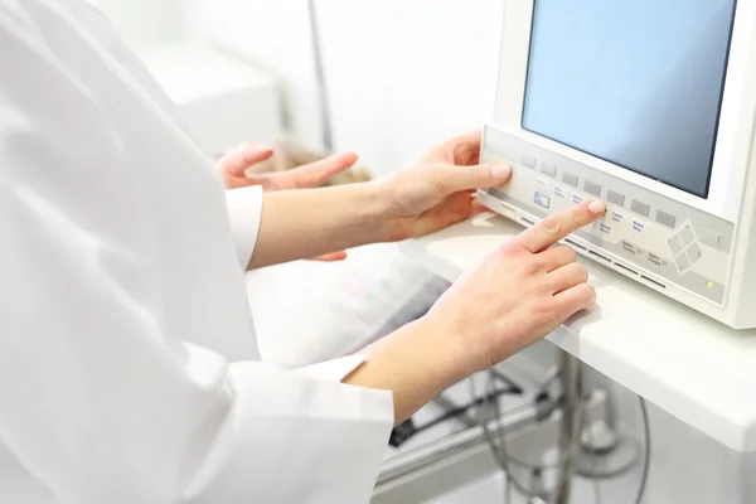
measured depth of the control panel:
1238 millimeters
pixel [344, 371] depth from viewpoint:
1178 millimeters
pixel [449, 353] depth (from camera):
1200 millimeters
pixel [80, 54] distance from viewpoint:
1082 millimeters
pixel [677, 189] distance from lens:
1188 millimeters
